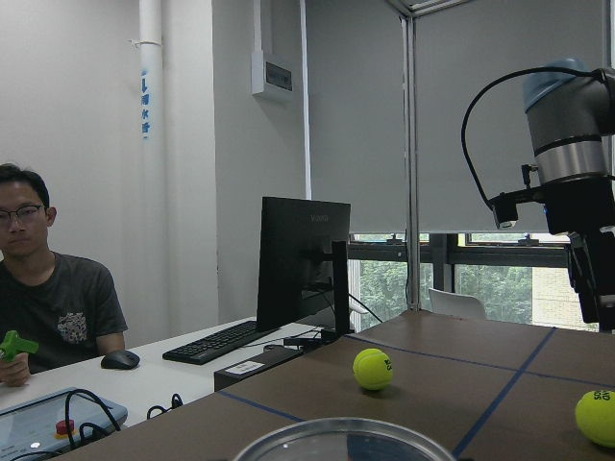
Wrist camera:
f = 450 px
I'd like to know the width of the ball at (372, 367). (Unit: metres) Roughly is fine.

0.06

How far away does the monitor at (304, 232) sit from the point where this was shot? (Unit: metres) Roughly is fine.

1.18

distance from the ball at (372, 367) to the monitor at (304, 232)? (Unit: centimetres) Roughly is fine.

51

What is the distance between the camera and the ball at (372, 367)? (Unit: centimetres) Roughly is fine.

73

